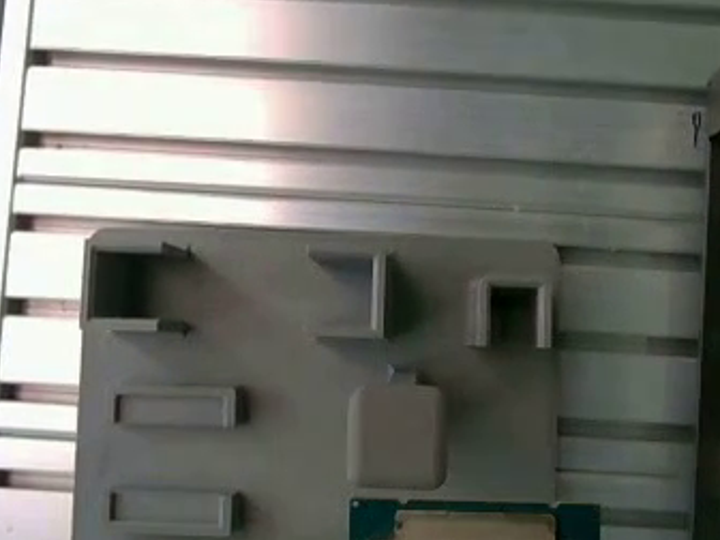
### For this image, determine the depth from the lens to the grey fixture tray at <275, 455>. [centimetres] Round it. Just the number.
39

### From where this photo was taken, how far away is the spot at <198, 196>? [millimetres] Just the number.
410

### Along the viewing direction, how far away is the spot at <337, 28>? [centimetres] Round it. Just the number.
41

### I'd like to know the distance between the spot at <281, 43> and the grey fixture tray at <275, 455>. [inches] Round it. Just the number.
8

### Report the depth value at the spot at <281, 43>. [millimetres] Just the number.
412

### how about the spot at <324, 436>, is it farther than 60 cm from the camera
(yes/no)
No

